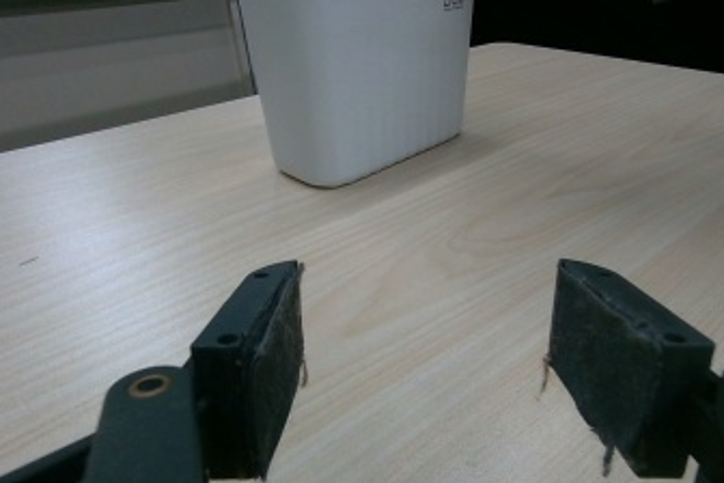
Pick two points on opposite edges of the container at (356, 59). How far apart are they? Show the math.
True size ≈ 13.9 cm
Edge pixels: (259, 93), (464, 93)
Size in the image = 464 - 259 = 205 px
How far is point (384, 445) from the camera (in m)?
0.145
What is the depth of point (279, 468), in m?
0.139
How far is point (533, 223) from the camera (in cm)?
25.1
